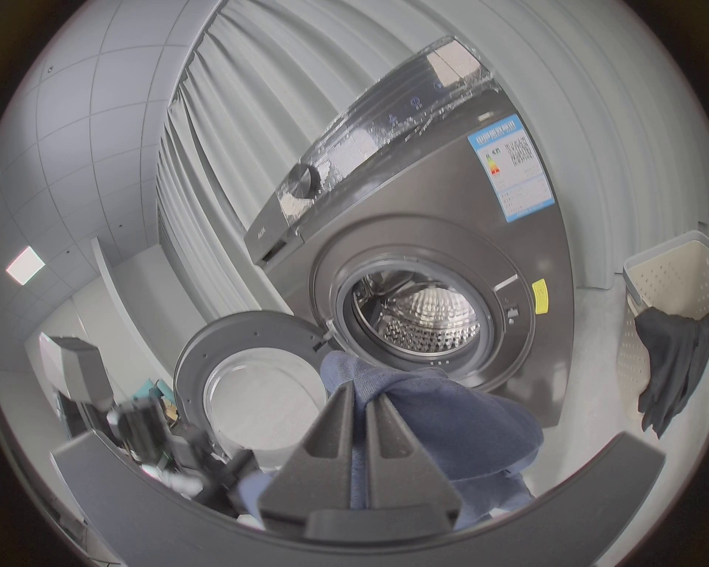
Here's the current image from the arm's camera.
Q1. Find the distance between the point at (191, 225) and the camera.
A1. around 1314 millimeters

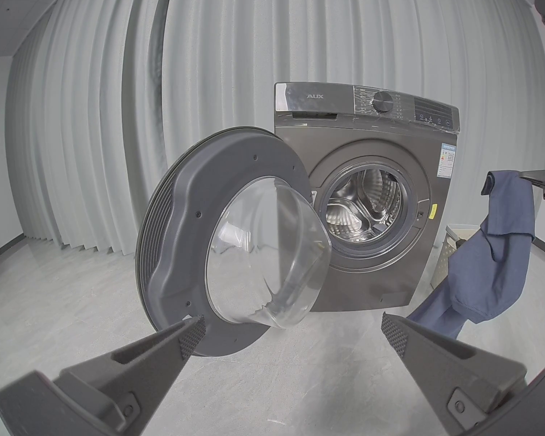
Q2. Find the distance between the point at (355, 88) and the camera.
A2. around 415 millimeters

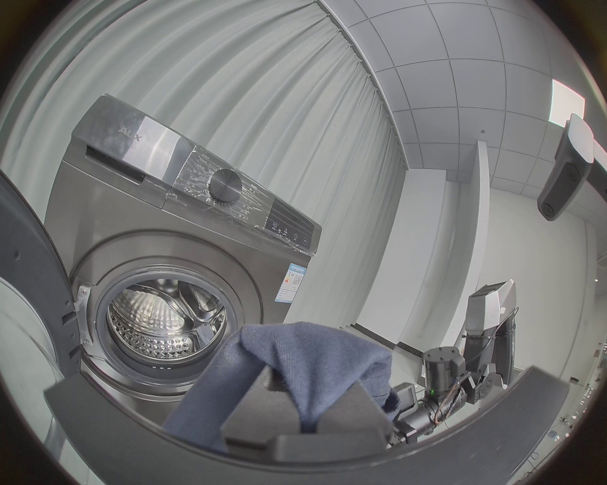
Q3. Find the distance between the point at (271, 161) and the camera.
A3. around 836 millimeters

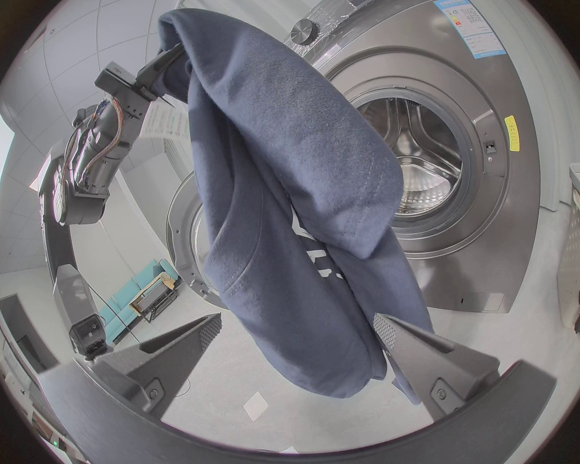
Q4. Find the distance between the point at (196, 268) and the camera.
A4. around 398 millimeters

